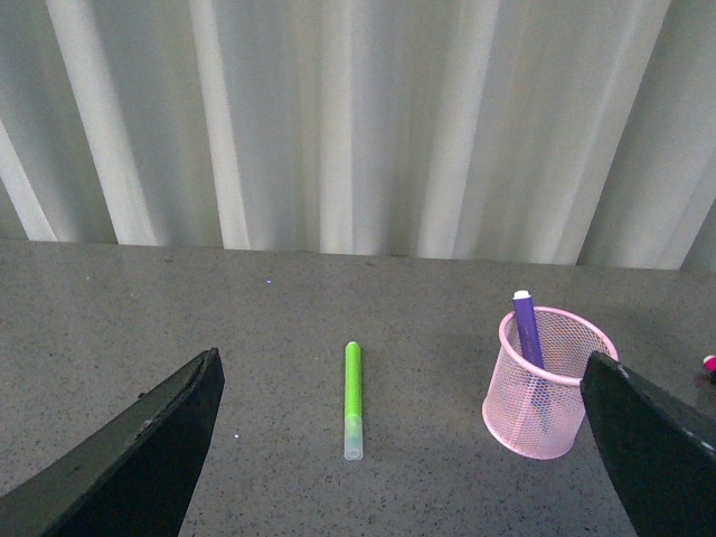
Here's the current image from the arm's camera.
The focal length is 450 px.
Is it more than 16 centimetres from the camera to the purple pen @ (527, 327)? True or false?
True
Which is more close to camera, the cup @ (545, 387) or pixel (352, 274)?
The cup @ (545, 387)
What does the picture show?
A dark speckled surface with a bright green marker lying on it and a mesh holder containing a purple marker, in front of a pale pleated curtain, with black gripper fingers at the edges.
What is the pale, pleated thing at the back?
A curtain.
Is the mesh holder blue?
No, it's pale pink.
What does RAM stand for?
Random access memory.
